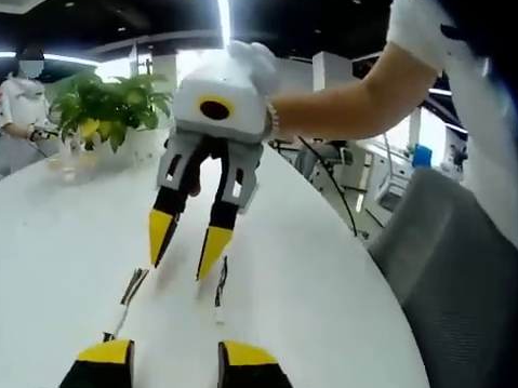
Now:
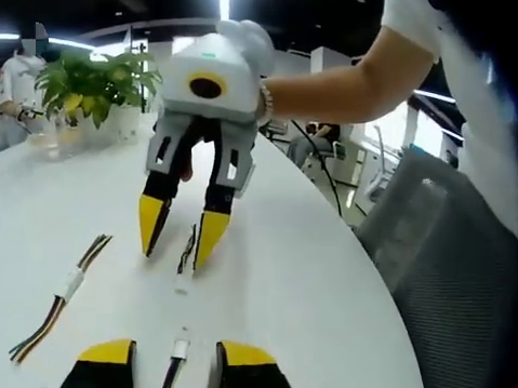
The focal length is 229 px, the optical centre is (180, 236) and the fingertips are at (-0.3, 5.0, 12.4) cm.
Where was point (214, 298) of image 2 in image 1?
[222, 310]
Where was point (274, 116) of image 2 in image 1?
[280, 134]
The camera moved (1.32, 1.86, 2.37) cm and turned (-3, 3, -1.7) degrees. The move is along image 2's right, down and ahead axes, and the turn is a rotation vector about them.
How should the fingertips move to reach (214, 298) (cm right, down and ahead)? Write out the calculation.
In image 1: (222, 310)
Lens distortion: too large to triangulate
Depth ≈ 17.6 cm
Right of the camera ≈ 2.7 cm
Down from the camera ≈ 5.0 cm
From the fingertips = (right, down, depth) − fingertips = (2.7, 5.0, 17.6) − (-0.3, 5.0, 12.4) = (3.0, 0.0, 5.2) cm
Between the fingers? no
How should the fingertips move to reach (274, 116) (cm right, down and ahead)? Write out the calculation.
In image 1: (280, 134)
Lens distortion: too large to triangulate
Depth ≈ 22.6 cm
Right of the camera ≈ 11.0 cm
Down from the camera ≈ -14.1 cm
From the fingertips = (right, down, depth) − fingertips = (11.0, -14.1, 22.6) − (-0.3, 5.0, 12.4) = (11.3, -19.1, 10.2) cm
Between the fingers? no
